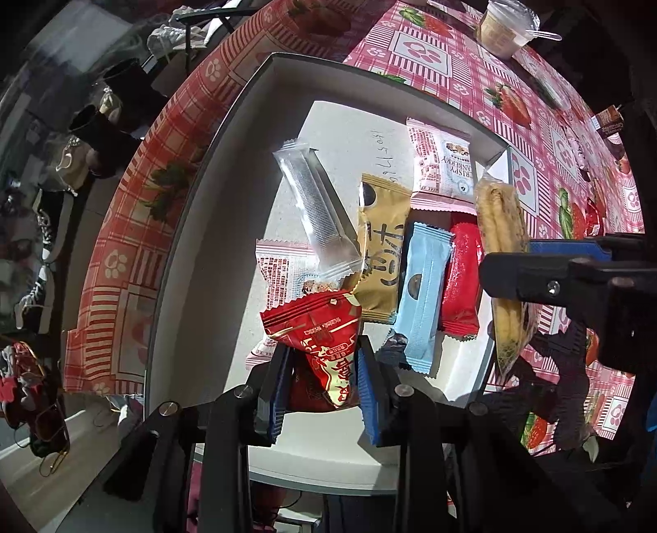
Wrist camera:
What is the distance between point (246, 76) and point (348, 148), measured point to point in cm?
=> 10.9
depth of point (207, 228)
Give it in cm.
=> 15.4
the depth at point (393, 414) in cm?
=> 7.1
i need the depth for point (246, 76)
Give it in cm.
=> 15.0
Is point (117, 306) out past 20 cm from the camera?
=> no
